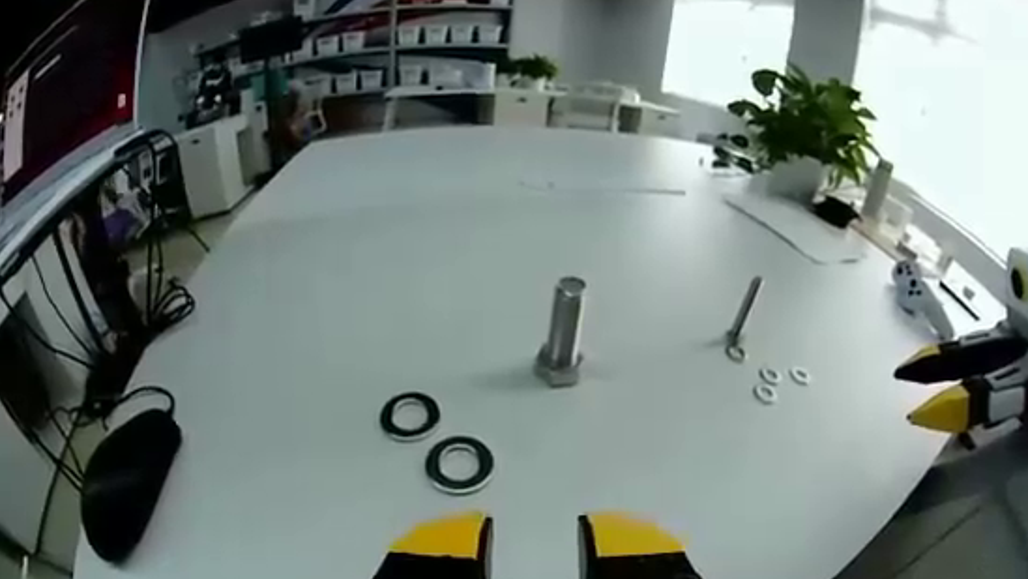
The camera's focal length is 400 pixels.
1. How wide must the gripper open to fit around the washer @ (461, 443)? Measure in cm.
3.6 centimeters
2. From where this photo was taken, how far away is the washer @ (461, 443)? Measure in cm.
21.4 centimeters
